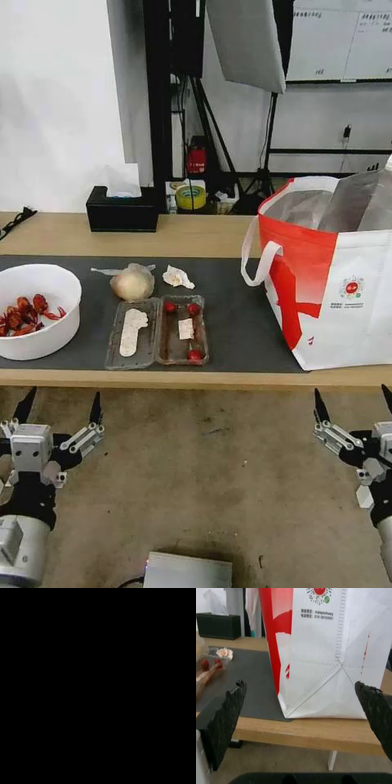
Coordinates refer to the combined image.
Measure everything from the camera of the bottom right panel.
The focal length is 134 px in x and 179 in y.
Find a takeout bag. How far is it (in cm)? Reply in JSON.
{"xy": [334, 656], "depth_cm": 24.6}
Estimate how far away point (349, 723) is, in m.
0.29
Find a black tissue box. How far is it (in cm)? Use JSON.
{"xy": [218, 625], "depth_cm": 74.9}
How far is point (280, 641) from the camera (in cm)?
25.4
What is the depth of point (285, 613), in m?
0.24
